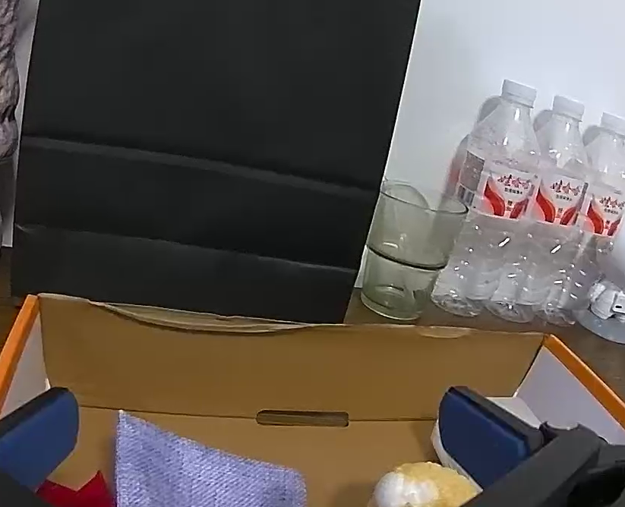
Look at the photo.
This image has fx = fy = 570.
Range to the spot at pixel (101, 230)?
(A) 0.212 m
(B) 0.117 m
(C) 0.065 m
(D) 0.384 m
(D) 0.384 m
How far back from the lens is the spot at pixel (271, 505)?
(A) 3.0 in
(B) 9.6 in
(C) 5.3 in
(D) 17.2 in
(B) 9.6 in
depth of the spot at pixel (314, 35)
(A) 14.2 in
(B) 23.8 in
(A) 14.2 in
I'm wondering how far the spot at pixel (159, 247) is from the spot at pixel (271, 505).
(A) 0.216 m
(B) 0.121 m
(A) 0.216 m
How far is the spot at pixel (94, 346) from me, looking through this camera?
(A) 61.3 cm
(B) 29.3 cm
(B) 29.3 cm
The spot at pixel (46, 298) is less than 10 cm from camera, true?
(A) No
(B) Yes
(A) No
